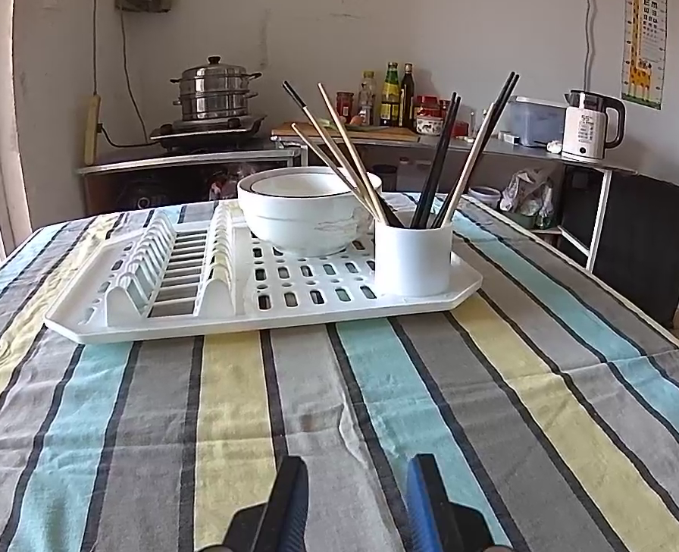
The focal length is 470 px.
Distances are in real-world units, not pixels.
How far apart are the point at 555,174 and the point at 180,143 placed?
138.5 cm

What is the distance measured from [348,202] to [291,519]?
0.38 m

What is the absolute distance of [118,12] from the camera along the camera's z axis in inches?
55.74

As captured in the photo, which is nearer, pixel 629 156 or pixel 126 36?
pixel 126 36

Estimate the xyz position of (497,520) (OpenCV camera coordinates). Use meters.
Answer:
(0.077, 0.117, 0.195)

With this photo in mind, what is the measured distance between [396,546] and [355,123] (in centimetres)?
147.1

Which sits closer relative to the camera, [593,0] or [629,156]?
[593,0]

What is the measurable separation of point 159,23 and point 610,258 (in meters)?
2.08

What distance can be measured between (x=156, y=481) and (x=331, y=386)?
12.8cm

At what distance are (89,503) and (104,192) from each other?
1.52 m

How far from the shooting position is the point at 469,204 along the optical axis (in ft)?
2.46

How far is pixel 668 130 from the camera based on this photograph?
1697 millimetres

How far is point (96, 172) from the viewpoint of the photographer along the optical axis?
52.77 inches

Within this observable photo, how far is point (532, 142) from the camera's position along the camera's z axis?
1565 mm

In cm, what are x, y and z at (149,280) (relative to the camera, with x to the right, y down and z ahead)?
(-17.8, 0.0, 41.4)

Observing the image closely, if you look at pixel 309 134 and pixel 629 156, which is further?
pixel 629 156

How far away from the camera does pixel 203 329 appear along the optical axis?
337 mm

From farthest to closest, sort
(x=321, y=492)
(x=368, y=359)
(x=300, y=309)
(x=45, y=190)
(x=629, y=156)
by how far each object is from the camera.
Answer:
(x=629, y=156), (x=45, y=190), (x=300, y=309), (x=368, y=359), (x=321, y=492)

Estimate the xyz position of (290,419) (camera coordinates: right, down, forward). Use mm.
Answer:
(-29, 84, 265)

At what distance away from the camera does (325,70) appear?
5.537ft

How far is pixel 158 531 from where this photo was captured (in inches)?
7.27

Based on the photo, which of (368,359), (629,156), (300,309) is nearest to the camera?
(368,359)

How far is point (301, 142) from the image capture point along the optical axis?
54.00 inches
